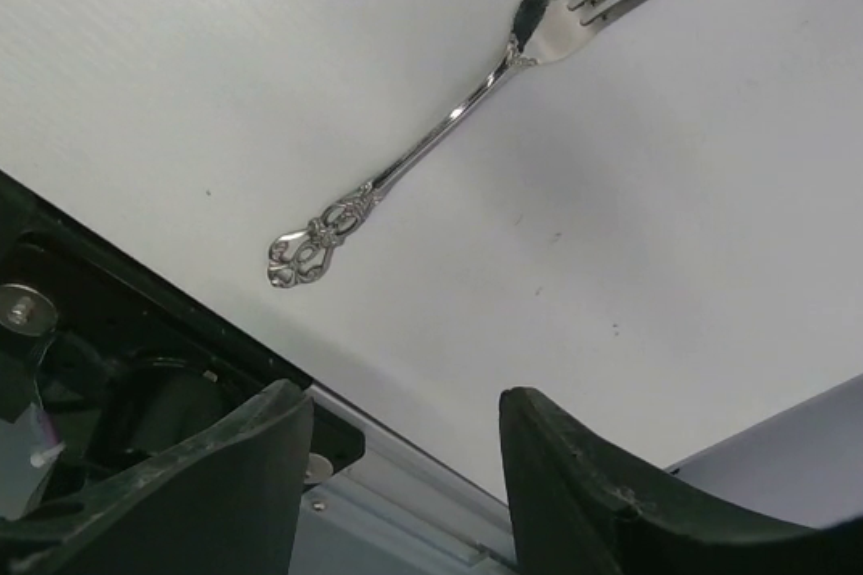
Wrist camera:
How far is the fork laterally from where the fingertips are?
A. 0.05m to the left B. 0.05m to the right
B
Would a 0.2m advance of the TCP along its approach vector fall short of the fork?
A. Yes B. No
B
